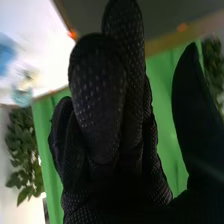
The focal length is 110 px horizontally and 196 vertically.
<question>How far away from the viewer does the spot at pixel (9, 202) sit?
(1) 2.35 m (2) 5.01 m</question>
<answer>(1) 2.35 m</answer>
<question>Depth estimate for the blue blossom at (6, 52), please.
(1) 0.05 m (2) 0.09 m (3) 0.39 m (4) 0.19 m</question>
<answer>(4) 0.19 m</answer>
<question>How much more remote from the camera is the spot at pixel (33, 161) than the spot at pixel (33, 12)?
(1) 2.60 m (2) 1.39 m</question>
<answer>(1) 2.60 m</answer>
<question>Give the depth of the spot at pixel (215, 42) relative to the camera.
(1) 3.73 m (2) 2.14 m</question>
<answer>(2) 2.14 m</answer>
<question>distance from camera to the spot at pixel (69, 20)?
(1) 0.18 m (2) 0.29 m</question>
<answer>(1) 0.18 m</answer>
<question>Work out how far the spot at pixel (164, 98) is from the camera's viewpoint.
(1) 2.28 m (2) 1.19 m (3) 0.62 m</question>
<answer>(2) 1.19 m</answer>
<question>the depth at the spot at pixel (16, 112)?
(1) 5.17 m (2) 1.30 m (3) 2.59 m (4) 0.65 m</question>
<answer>(3) 2.59 m</answer>
